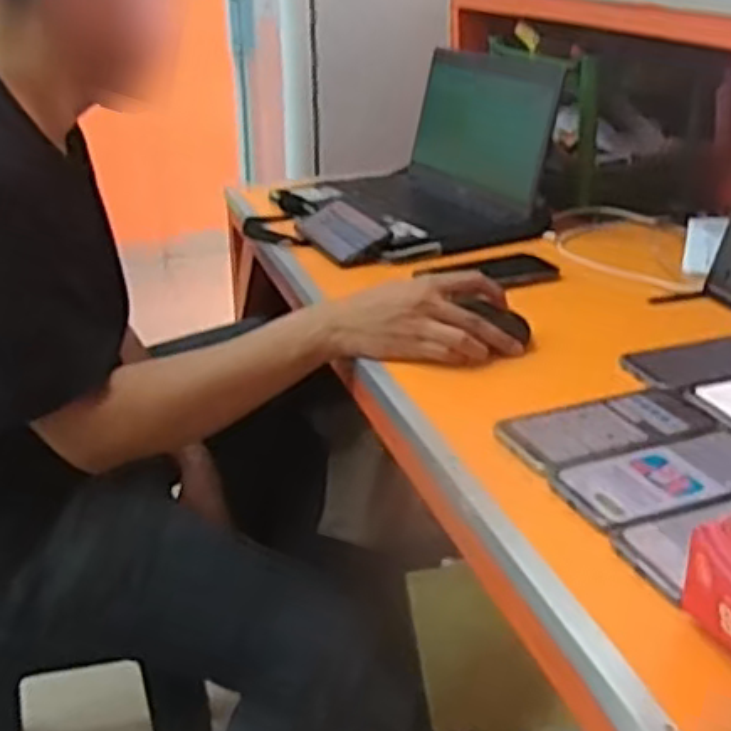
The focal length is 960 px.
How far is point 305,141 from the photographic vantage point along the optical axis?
1.735 metres

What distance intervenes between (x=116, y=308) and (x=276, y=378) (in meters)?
0.354

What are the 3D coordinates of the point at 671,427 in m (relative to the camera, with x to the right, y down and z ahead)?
(0.245, 0.050, 0.768)

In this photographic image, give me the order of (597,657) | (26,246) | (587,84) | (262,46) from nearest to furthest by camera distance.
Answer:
(597,657)
(26,246)
(587,84)
(262,46)

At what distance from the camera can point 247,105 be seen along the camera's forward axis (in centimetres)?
218.9

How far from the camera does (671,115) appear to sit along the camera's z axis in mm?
1331

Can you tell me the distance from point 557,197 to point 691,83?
0.239m

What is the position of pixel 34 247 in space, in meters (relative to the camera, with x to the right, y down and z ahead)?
(-0.318, -0.113, 0.922)

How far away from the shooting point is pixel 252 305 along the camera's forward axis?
1522mm

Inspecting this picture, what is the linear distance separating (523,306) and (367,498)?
488 mm

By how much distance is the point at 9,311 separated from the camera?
0.898m

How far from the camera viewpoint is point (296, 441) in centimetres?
140.3

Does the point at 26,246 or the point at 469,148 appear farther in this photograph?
the point at 469,148

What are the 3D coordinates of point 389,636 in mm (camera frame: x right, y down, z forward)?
(30, 343, 1221)

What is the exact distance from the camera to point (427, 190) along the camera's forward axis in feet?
4.694

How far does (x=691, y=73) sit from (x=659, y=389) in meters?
0.625

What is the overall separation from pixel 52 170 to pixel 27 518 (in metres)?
0.377

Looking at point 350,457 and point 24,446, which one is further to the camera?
point 350,457

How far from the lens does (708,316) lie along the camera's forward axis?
38.67 inches

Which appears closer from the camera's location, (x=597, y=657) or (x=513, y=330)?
(x=597, y=657)

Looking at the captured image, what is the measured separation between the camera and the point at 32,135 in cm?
100.2

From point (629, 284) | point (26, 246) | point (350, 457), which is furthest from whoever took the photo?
point (350, 457)

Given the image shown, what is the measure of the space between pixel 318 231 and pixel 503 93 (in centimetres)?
40.7
